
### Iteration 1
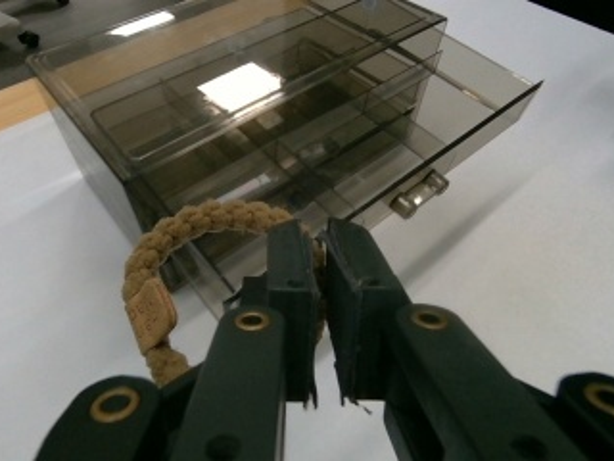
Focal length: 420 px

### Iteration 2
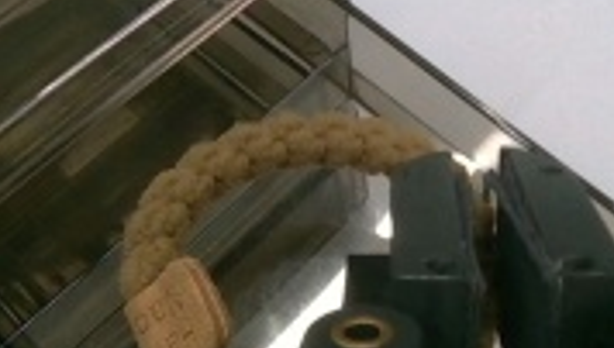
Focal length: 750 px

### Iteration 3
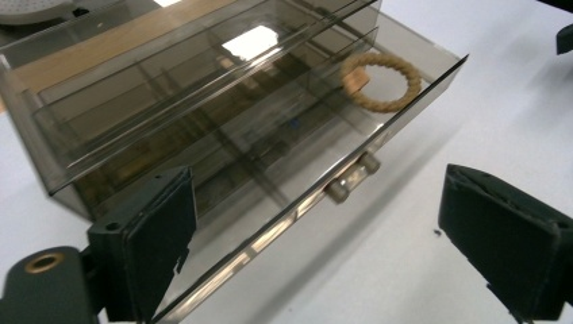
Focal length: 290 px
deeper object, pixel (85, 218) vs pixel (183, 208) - pixel (85, 218)
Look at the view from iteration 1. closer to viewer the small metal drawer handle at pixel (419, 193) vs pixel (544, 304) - the small metal drawer handle at pixel (419, 193)
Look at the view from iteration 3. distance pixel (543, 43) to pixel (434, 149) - 22 cm
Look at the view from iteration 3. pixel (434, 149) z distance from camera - 26 cm
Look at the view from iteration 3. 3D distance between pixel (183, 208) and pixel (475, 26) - 42 cm
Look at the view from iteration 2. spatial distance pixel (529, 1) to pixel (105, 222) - 15 cm
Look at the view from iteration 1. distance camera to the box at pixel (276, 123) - 24 cm
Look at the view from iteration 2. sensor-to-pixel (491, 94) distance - 23 cm
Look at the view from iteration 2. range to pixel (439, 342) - 8 cm
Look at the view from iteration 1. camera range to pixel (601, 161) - 36 cm
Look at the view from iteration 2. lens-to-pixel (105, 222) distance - 21 cm
